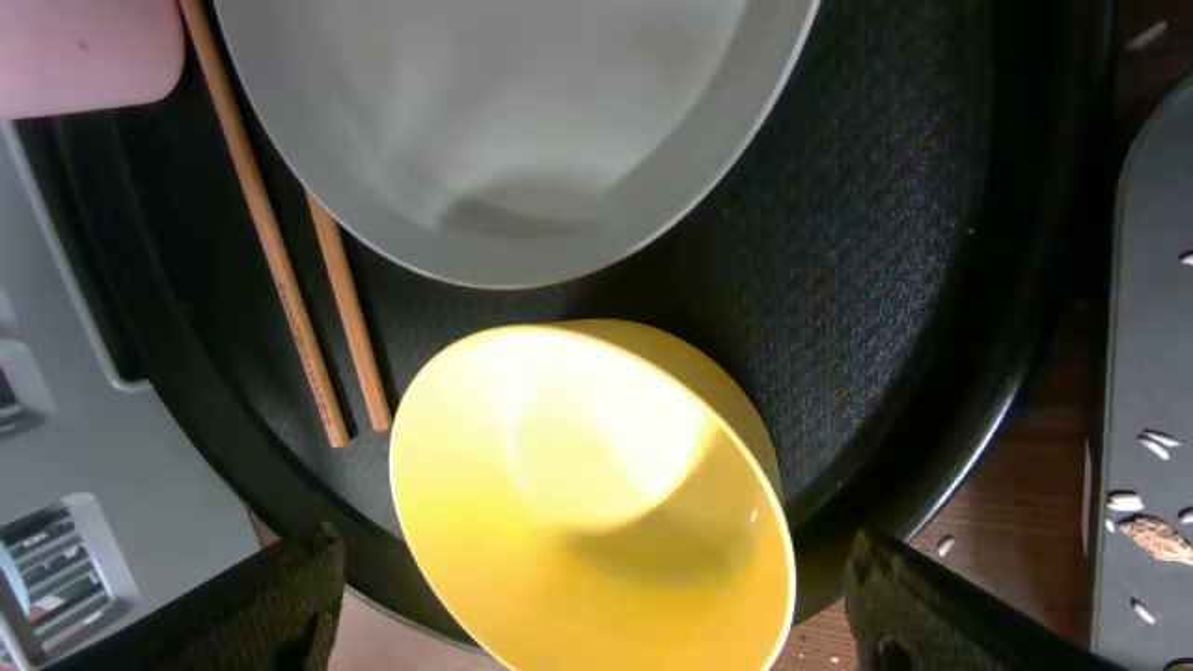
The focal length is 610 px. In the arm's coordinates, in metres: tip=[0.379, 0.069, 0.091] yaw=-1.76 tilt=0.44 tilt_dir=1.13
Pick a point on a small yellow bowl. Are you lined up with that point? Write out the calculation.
Small yellow bowl: pixel (586, 468)
Where the gripper would land: (713, 381)
Error right in the picture ≈ -0.045 m
Error up in the picture ≈ -0.046 m
Picture right, in the arm's axes = (cos(yaw), sin(yaw)) = (cos(-1.76), sin(-1.76)) = (-0.188, -0.982)
Picture up, in the arm's axes = (-sin(yaw), cos(yaw)) = (0.982, -0.188)
Move = error right × picture right + error up × picture up = -0.045 × (-0.188, -0.982) + (-0.046) × (0.982, -0.188) = (-0.037, 0.053) m
Target = tip + move = (0.379, 0.069) + (-0.037, 0.053) = (0.342, 0.122) m
Length of the move = √((-0.037)² + 0.053²) = 0.065 m
Lined up (within 0.02 m)? 0.065 ≥ 0.02, so no
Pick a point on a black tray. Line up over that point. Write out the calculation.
Black tray: pixel (854, 276)
Where the gripper would land: (713, 381)
Error right in the picture ≈ 0.030 m
Error up in the picture ≈ 0.029 m
Picture right, in the arm's axes = (cos(yaw), sin(yaw)) = (cos(-1.76), sin(-1.76)) = (-0.188, -0.982)
Picture up, in the arm's axes = (-sin(yaw), cos(yaw)) = (0.982, -0.188)
Move = error right × picture right + error up × picture up = 0.030 × (-0.188, -0.982) + 0.029 × (0.982, -0.188) = (0.023, -0.035) m
Target = tip + move = (0.379, 0.069) + (0.023, -0.035) = (0.402, 0.034) m
Length of the move = √(0.023² + (-0.035)²) = 0.042 m
Lined up before the move (within 0.02 m)? 0.042 ≥ 0.02, so no
